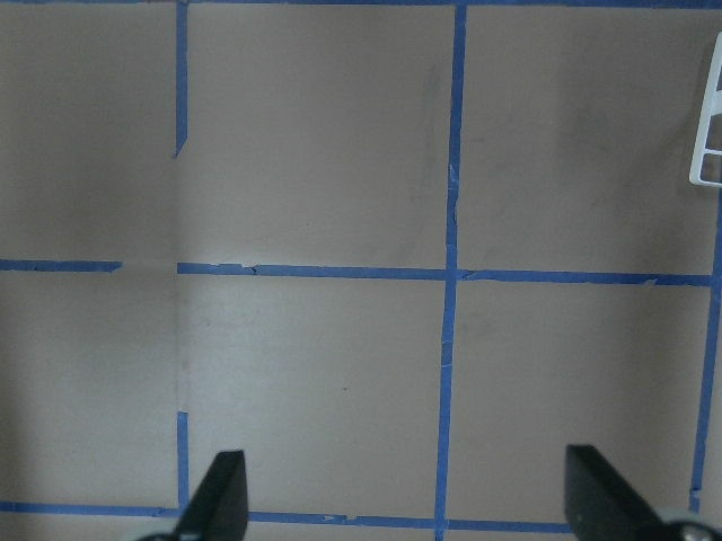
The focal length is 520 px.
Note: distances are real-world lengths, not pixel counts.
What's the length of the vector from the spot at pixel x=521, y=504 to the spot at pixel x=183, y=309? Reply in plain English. The estimated distance from the spot at pixel x=183, y=309 to the spot at pixel x=521, y=504 is 36.7cm.
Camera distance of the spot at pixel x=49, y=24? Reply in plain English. By my estimate, the spot at pixel x=49, y=24 is 46.5cm from the camera.
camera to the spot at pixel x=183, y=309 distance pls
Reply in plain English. The spot at pixel x=183, y=309 has a depth from the camera of 48.7cm.
